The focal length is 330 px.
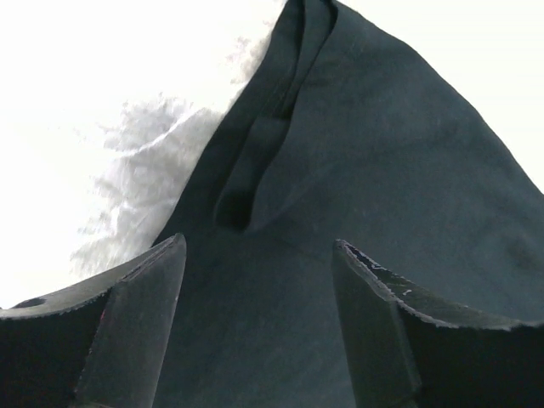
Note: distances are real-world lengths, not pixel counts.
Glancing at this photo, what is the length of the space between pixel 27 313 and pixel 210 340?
0.15m

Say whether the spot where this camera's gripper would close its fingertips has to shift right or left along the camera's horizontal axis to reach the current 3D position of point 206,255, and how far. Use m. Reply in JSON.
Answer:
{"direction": "left", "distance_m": 0.029}

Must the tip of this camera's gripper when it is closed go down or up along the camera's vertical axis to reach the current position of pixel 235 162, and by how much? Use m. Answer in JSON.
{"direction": "up", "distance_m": 0.040}

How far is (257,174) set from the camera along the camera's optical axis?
17.3 centimetres

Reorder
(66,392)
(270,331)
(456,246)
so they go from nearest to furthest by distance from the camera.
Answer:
(66,392) < (270,331) < (456,246)

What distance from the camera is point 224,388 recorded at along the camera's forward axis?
0.690ft

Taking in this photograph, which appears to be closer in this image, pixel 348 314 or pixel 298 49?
pixel 348 314

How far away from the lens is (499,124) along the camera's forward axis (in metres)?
0.25

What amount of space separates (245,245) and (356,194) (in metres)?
0.08

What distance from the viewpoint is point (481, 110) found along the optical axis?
0.24m

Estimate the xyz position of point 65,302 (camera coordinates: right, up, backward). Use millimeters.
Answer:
(-47, -22, -75)

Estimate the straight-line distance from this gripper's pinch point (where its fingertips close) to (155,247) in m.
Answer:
0.04

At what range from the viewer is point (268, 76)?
16.6 centimetres

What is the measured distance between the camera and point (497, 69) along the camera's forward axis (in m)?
0.24

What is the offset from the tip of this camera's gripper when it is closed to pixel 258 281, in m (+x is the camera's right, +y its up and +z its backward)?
(-0.001, -0.028, -0.050)

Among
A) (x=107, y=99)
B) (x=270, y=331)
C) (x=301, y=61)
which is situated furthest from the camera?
(x=270, y=331)

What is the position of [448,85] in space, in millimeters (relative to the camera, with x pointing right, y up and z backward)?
(109, 74, -202)

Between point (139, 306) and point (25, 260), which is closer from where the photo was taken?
point (139, 306)

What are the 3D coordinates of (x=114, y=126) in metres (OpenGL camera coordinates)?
(-0.070, 0.036, -0.149)

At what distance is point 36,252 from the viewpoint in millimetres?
149

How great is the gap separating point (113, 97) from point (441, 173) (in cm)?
20.8

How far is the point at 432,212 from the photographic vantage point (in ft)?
0.78

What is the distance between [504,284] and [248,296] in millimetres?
247

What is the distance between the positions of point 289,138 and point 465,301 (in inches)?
8.84

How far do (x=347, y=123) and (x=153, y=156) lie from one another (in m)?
0.10

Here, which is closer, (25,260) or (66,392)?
(66,392)

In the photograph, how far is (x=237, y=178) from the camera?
17.1 cm
